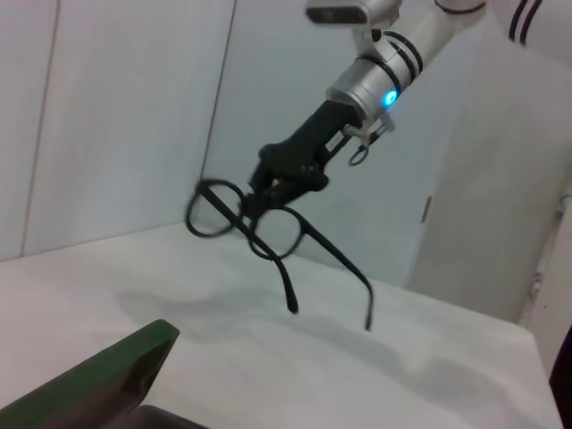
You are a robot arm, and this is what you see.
1. Say which is more distant from the camera: the spot at pixel (341, 34) or the case lid @ (99, 380). Use a full sentence.
For the spot at pixel (341, 34) versus the case lid @ (99, 380), the deeper object is the spot at pixel (341, 34).
2. Figure out the depth difference between the spot at pixel (17, 269) and the closer spot at pixel (284, 377)
Report lengths in centimetres. Use a full sentence.
The difference in camera distance, the spot at pixel (17, 269) minus the spot at pixel (284, 377), is 9.7 centimetres.
3. What distance is the spot at pixel (79, 72) from the camera at? Report lengths in centimetres. Use a full sentence.
The image puts the spot at pixel (79, 72) at a depth of 60.9 centimetres.
4. I want to know how far the spot at pixel (17, 269) is from the case lid @ (99, 380). Report lengths in centimetres. Use a full sentence.
The distance separating the spot at pixel (17, 269) and the case lid @ (99, 380) is roughly 36.1 centimetres.
5. Please tell me the depth of the spot at pixel (499, 204) as seen from the camera. Report lengths in centimetres. Use a full sentence.
The spot at pixel (499, 204) is at a depth of 170.7 centimetres.
